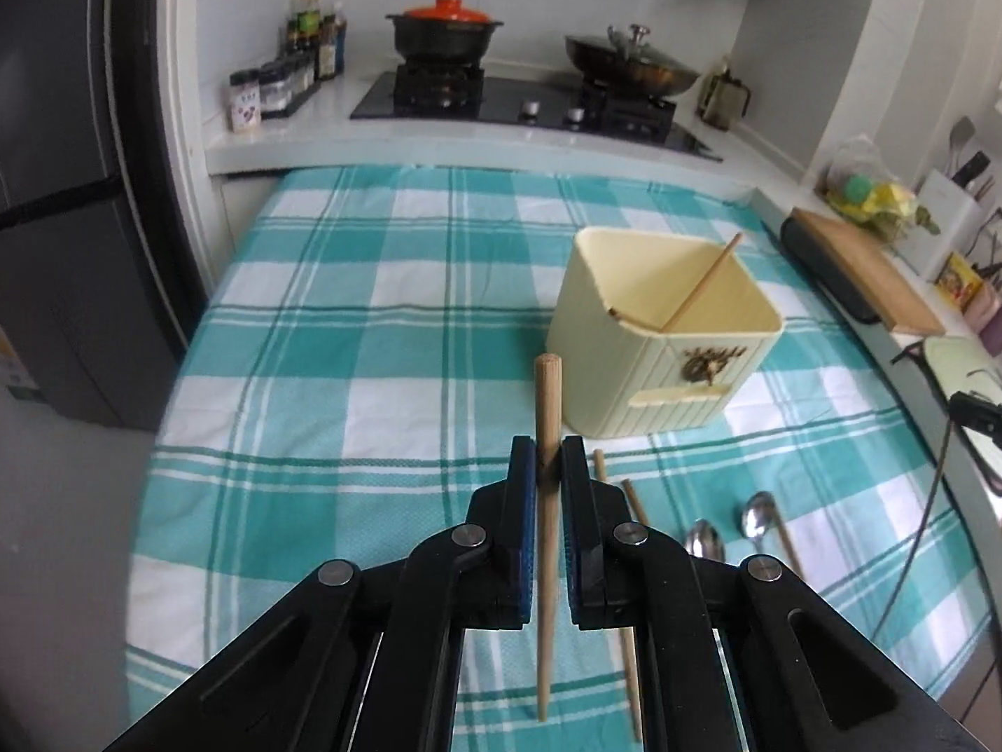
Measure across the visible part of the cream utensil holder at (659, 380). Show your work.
Real span: about 17.6 cm
Edges: (660, 432), (671, 234)
Span in pixels = sqrt((671 - 660)^2 + (432 - 234)^2) = 198 px
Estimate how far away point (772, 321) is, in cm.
31.9
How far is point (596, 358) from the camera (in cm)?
30.4
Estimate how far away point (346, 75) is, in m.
0.867
